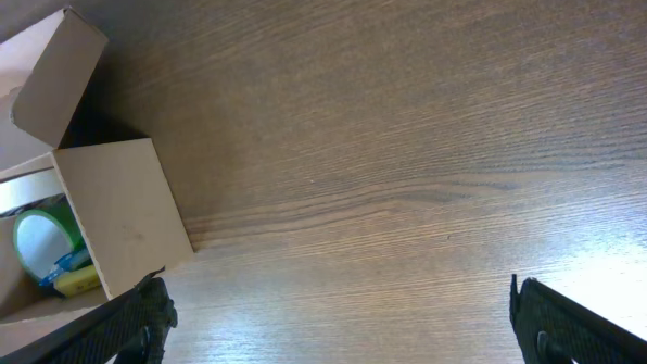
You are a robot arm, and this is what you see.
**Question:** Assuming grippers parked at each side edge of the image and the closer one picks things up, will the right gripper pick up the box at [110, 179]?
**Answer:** no

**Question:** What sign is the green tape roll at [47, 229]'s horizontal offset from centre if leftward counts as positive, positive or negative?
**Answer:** positive

